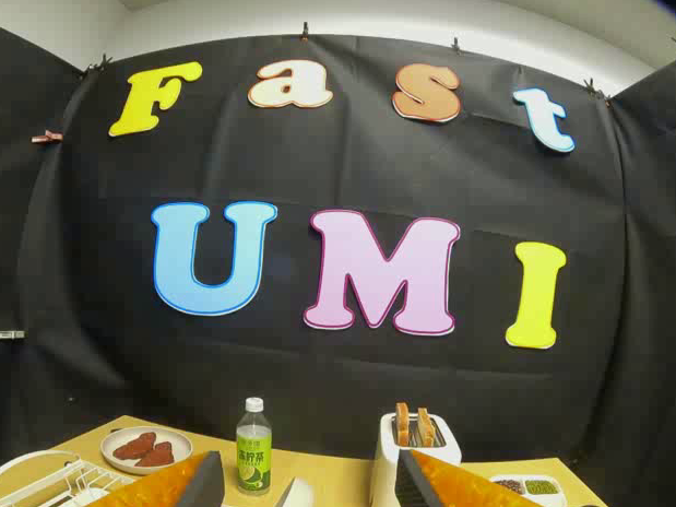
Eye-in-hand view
1. How do the dish located at x=146, y=448 and the small white tray located at x=533, y=486 compare, which is closer to the camera?
small white tray
2. How do the green bottle located at x=255, y=448 and the spot at pixel x=270, y=269 compare, which is closer to the camera?
green bottle located at x=255, y=448
3. How do the spot at pixel x=435, y=177 and the spot at pixel x=175, y=457 compare, which is closer to the camera?
spot at pixel x=175, y=457
4. please estimate depth for the spot at pixel x=303, y=249
[cm] Just the number.
81.5
5. Please report the distance between the lens and the spot at pixel x=280, y=195. [cm] Just the number.
84.8
6. depth from camera for the spot at pixel x=533, y=367
[cm] Just the number.
76.7
7. Where along the depth axis is the spot at pixel x=509, y=392, counting from the camera? [cm] Just the number.
75.5
